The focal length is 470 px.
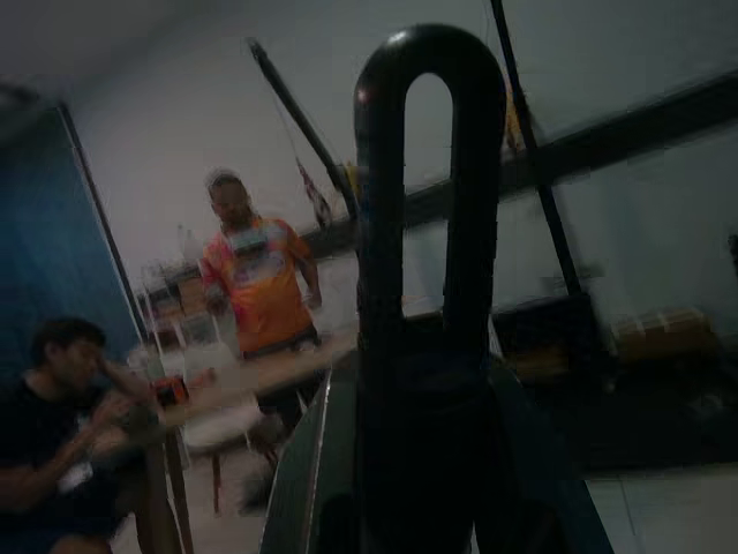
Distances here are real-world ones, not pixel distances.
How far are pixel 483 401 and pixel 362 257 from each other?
0.030 meters

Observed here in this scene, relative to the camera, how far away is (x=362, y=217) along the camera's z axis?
0.217ft

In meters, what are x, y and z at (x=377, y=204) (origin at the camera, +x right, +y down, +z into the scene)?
(0.001, -0.009, 0.065)

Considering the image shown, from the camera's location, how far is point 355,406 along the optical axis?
76mm

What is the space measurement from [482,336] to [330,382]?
32 mm

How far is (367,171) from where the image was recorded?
64mm

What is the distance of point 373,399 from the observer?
73 millimetres

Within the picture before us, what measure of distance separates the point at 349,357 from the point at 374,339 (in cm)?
1.8

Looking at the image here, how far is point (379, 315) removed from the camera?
69 mm

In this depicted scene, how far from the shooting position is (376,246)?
6.6cm

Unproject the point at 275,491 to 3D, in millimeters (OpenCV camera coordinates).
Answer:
(-15, 34, 73)

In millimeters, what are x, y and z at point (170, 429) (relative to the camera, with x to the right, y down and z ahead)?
(-524, 414, 1226)

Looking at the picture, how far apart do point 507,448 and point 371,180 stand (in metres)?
0.044

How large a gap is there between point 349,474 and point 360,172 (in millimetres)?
44

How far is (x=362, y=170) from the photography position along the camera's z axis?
65mm

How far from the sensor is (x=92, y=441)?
137.7 cm

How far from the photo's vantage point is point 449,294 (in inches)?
2.86

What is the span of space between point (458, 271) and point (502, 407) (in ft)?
0.076
